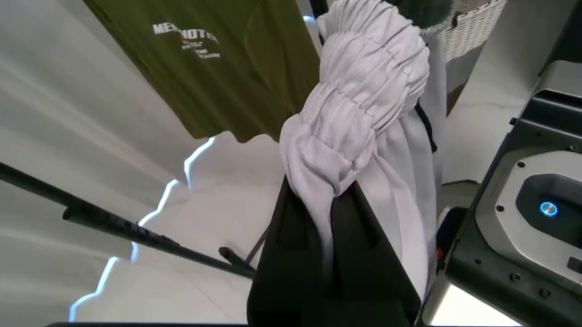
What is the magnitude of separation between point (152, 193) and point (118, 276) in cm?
39.3

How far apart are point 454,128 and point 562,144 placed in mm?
843

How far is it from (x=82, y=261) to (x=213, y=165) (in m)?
0.674

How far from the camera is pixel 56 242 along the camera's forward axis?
1086 mm

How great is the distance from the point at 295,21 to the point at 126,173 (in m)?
1.032

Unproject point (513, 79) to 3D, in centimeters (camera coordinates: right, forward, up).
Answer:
(87.6, 114.2, 33.6)

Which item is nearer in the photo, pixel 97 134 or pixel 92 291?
pixel 97 134

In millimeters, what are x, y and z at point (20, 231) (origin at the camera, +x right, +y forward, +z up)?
(-913, 987, -225)

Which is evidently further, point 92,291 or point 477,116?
point 92,291

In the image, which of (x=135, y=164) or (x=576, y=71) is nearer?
(x=576, y=71)

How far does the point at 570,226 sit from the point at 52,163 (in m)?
1.309

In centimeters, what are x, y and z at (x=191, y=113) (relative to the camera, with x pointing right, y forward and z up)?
(-23.1, 69.3, 12.2)

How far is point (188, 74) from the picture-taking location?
59.8cm

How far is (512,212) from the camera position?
0.316 m

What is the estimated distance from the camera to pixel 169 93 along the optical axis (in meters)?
0.639

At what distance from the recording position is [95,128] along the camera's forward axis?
105.2 centimetres

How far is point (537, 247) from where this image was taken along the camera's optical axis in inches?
11.67

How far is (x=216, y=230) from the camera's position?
126.8 cm

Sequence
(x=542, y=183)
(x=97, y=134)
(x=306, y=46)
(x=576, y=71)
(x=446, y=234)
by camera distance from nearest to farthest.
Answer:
1. (x=542, y=183)
2. (x=576, y=71)
3. (x=306, y=46)
4. (x=446, y=234)
5. (x=97, y=134)

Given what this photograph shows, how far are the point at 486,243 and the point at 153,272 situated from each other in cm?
130.1

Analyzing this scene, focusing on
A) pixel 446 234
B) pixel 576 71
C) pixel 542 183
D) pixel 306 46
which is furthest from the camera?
pixel 446 234

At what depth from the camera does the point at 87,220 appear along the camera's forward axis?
505mm

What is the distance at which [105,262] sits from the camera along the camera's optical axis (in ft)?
4.291
